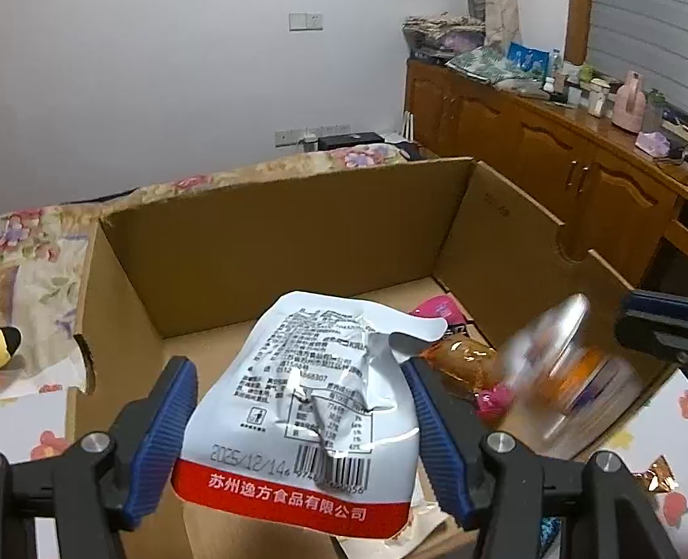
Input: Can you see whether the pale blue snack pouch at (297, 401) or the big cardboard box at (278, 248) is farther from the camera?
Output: The big cardboard box lies farther out.
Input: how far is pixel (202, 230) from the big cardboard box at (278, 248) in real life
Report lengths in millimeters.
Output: That's roughly 60 millimeters.
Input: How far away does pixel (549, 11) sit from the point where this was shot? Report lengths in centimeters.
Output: I'd say 134.8 centimeters.
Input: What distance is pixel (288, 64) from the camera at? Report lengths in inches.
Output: Estimated at 65.9 inches.
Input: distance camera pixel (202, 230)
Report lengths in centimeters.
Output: The camera is 25.7 centimeters from pixel (202, 230).
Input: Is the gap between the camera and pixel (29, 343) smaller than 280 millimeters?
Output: No.
